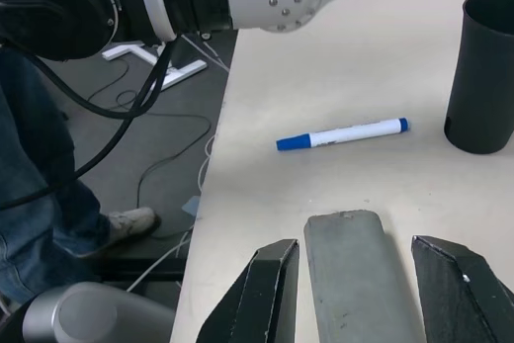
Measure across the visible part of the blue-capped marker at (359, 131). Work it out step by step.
Real span ≈ 12.0 cm
Edges: (276, 145), (407, 124)
Span in pixels = √((407 - 276)² + (145 - 124)²) = 133 px
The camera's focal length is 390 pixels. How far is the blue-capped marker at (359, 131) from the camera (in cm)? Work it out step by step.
Distance = focal length · real span / span in pixels = 390 · 12.0 / 133 = 35.2 cm
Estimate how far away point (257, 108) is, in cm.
40.0
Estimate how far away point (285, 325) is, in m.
0.073
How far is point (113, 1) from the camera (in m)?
0.228
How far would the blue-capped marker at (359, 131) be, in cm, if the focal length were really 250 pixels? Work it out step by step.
Distance = focal length · real span / span in pixels = 250 · 12.0 / 133 = 22.6 cm
